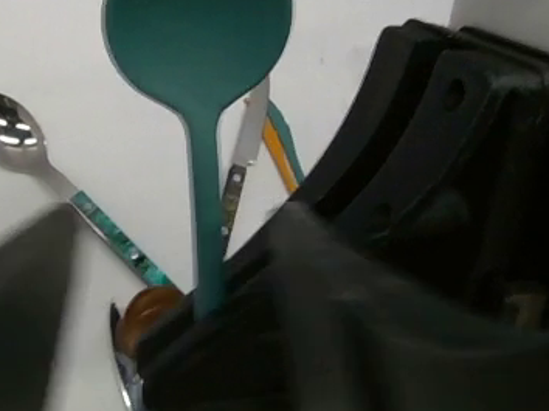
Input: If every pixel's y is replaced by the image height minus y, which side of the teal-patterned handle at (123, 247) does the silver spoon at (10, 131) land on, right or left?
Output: left
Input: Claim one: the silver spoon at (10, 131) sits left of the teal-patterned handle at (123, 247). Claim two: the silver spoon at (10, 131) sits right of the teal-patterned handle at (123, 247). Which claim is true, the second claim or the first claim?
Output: the first claim
